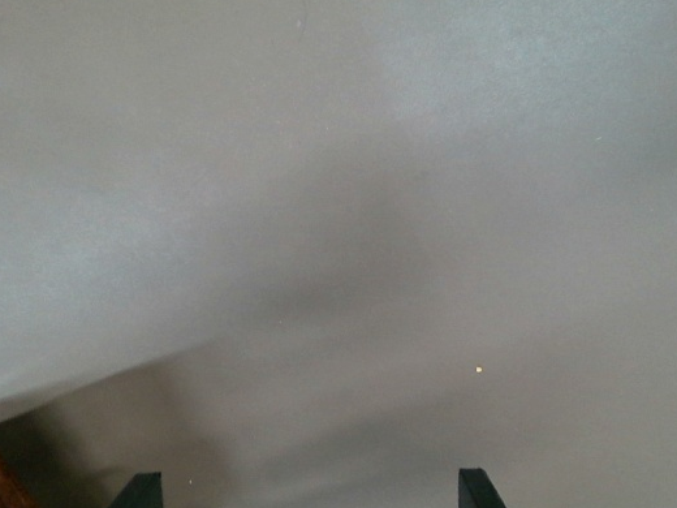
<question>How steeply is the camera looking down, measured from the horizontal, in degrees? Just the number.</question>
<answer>72</answer>
